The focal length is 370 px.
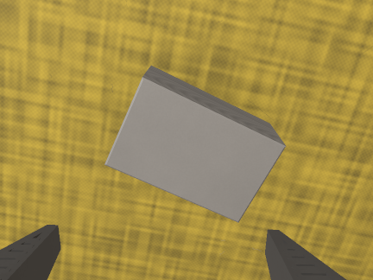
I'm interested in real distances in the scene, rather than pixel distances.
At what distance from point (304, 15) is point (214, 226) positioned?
133mm

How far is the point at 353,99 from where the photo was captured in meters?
0.205

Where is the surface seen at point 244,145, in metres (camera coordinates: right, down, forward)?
(0.027, 0.003, 0.173)

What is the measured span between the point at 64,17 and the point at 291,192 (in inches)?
6.38

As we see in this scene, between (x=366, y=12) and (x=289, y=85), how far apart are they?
5.2cm

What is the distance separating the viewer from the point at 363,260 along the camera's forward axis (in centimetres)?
24.0

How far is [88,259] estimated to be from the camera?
242 mm

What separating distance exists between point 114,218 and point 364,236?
162 mm

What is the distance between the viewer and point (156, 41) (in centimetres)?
19.6

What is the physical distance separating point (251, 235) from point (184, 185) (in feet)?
0.264

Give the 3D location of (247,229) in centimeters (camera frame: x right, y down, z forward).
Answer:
(3.9, 5.8, 23.3)

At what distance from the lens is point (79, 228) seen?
0.769 ft

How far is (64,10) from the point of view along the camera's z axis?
0.631 ft

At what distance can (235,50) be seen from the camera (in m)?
0.198

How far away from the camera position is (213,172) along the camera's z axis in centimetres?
17.7

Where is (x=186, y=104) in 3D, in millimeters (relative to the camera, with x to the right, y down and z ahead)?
(0, -16, 167)

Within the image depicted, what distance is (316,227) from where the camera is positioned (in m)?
0.232
